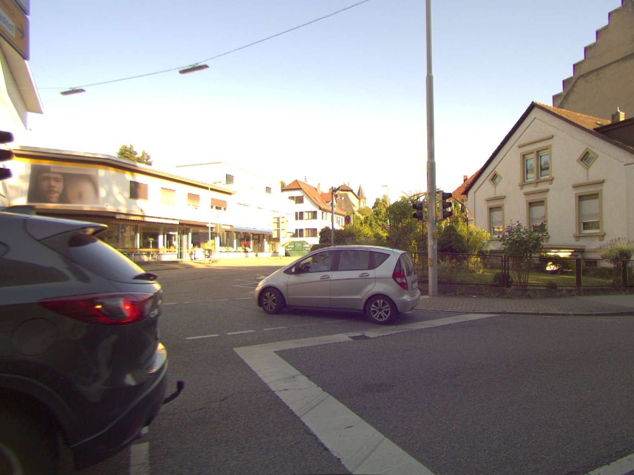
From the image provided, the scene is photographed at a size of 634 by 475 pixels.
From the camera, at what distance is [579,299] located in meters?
11.2

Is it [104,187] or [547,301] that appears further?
[104,187]

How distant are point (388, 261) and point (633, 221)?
16638mm

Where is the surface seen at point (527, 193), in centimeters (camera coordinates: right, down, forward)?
(1290, -259, 2305)

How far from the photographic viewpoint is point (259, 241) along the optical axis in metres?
55.5

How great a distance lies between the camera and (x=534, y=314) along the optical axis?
9.27 metres

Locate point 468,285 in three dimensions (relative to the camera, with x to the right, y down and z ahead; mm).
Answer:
(4658, 1431, 11670)

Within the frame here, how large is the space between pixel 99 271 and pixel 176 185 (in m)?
34.7

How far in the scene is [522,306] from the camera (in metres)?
9.86

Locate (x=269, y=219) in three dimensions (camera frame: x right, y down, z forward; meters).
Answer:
(-5.82, -2.09, 49.00)

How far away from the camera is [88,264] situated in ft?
7.47

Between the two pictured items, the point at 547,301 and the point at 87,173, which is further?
the point at 87,173

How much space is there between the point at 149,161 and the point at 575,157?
213 ft

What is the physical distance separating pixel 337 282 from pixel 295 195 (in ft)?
208

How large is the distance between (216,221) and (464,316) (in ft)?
112

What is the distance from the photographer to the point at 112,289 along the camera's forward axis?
7.45 feet

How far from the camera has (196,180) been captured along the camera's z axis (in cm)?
3665

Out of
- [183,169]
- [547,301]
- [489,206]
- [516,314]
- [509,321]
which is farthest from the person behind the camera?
[183,169]

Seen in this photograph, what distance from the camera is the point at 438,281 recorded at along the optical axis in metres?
11.9

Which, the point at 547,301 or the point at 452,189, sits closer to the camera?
the point at 547,301

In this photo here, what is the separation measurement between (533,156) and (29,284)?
25.7 meters

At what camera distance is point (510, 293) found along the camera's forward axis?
11.5 metres

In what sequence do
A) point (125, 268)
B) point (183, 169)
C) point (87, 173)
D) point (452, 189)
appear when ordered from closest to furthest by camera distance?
point (125, 268) < point (87, 173) < point (183, 169) < point (452, 189)
